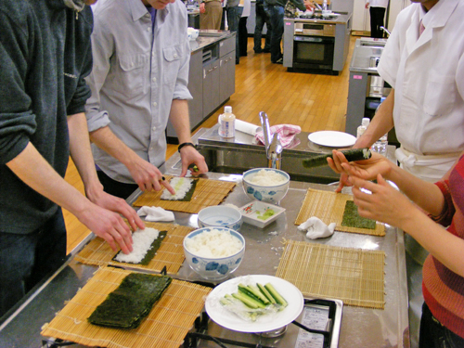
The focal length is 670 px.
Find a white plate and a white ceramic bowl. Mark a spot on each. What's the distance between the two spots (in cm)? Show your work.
White plate: at (262, 320), depth ≈ 153.0 cm
White ceramic bowl: at (214, 264), depth ≈ 167.9 cm
Gap in the image plane ≈ 15.7 cm
Depth gap = 167.9 - 153.0 = 14.9 cm
Distance = √(gap in the image plane² + depth gap²) = √(15.7² + 14.9²) = 21.6 cm
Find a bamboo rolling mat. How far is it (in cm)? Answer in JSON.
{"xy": [158, 262], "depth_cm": 181.4}
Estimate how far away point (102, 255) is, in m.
1.835
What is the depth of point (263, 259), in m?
1.839
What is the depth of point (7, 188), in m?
1.808
